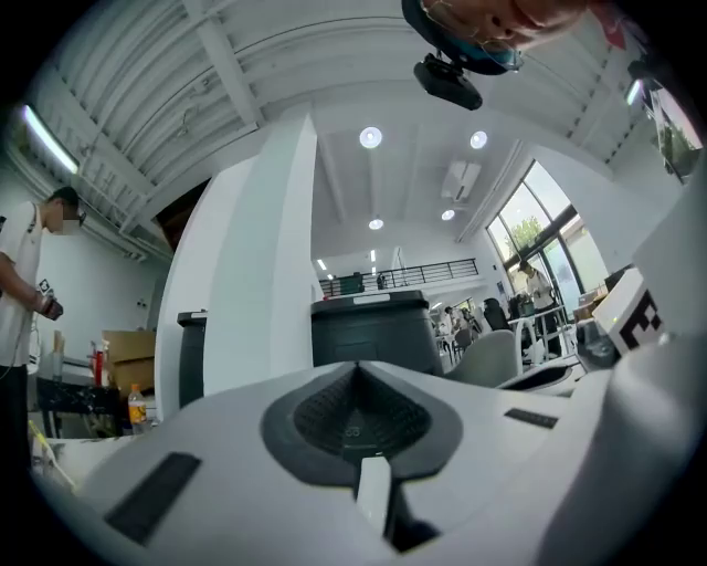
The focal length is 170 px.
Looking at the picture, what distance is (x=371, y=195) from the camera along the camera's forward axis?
17.239 ft

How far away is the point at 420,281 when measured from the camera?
19.625 feet

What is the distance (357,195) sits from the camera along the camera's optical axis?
5.247 meters

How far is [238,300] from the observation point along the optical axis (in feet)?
1.128

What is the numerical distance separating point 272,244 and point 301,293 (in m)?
0.173

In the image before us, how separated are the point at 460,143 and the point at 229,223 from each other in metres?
5.848

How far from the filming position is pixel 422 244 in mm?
6212

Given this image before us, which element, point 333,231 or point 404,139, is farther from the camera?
point 333,231

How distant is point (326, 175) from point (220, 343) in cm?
539.7

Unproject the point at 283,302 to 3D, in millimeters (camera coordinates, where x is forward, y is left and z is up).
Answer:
(376, 168, -49)

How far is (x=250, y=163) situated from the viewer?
1.221 metres

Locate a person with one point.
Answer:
[22,297]

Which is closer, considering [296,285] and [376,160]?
[296,285]

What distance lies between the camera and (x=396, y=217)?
6191mm

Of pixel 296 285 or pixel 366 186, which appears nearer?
pixel 296 285

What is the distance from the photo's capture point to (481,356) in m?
0.593

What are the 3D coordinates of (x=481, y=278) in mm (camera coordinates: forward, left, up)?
(5557, -4910, 147)

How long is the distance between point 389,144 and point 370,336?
5038mm
